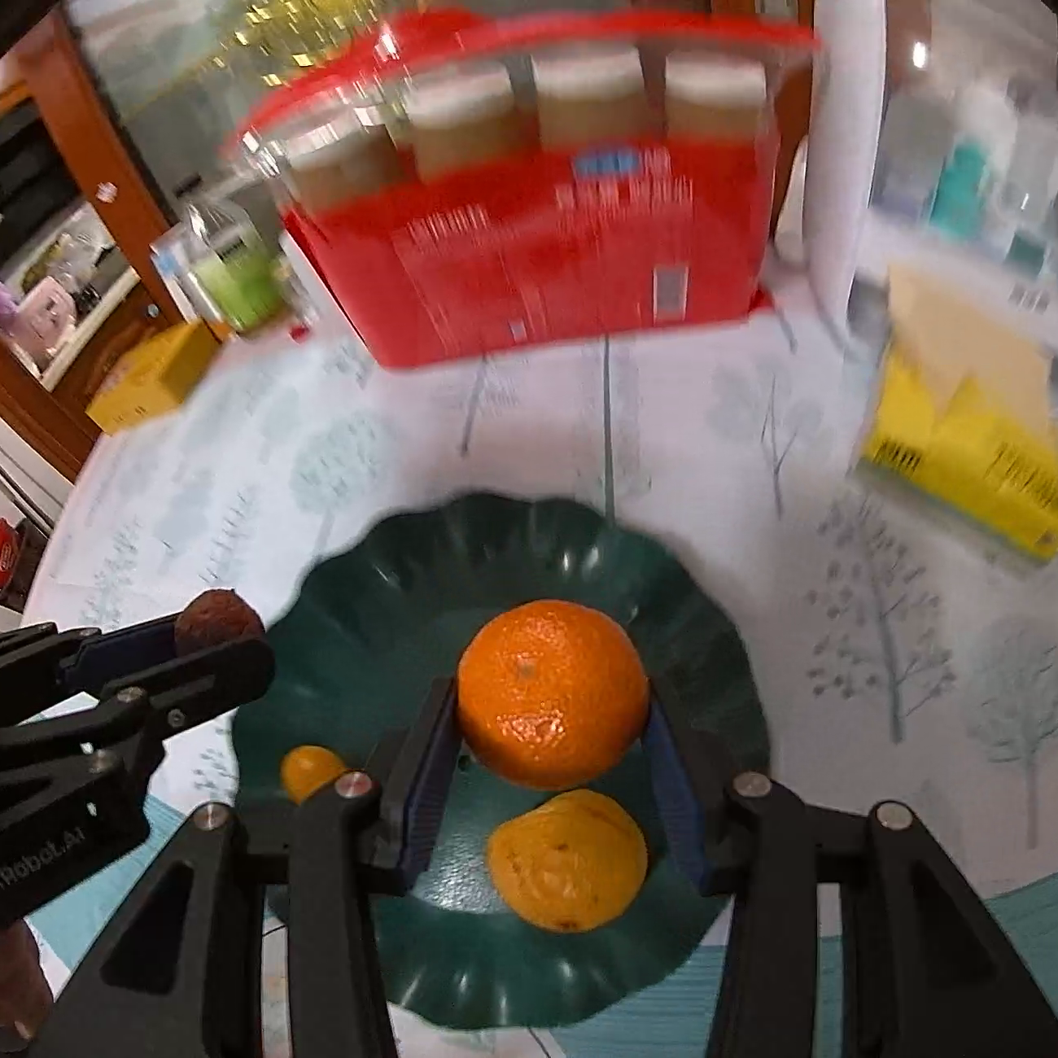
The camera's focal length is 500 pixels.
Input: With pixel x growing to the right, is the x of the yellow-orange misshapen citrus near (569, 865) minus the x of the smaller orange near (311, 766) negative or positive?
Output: positive
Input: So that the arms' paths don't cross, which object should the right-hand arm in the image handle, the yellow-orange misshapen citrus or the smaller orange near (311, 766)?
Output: the yellow-orange misshapen citrus
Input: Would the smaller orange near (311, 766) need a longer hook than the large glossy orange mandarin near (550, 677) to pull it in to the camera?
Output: yes
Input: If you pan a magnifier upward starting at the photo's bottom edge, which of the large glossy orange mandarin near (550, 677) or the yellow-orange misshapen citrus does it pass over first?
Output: the yellow-orange misshapen citrus
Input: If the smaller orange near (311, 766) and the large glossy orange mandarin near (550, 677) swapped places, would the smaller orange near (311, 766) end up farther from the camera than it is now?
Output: no
